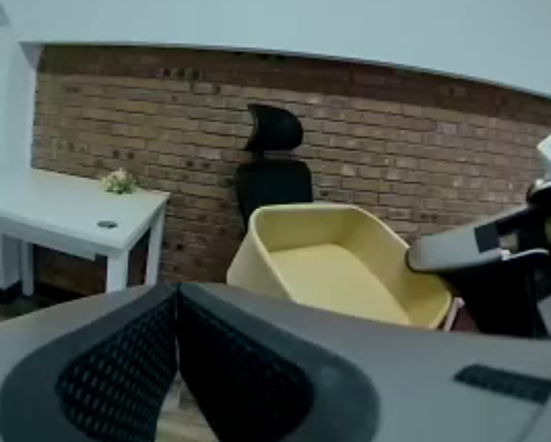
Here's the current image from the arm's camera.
Query: which is nearer, the container at (335, 269) or the spot at (256, 58)
Result: the container at (335, 269)
Query: How far back from the lens is the spot at (133, 153)?
Result: approximately 1.33 meters
Query: depth of the spot at (164, 325)
Result: approximately 0.10 meters
Query: Please compute the straight-line distance between the spot at (370, 83) and the container at (335, 269).
Result: approximately 1.30 meters
Query: The spot at (124, 314) closer than the spot at (54, 79)?
Result: yes
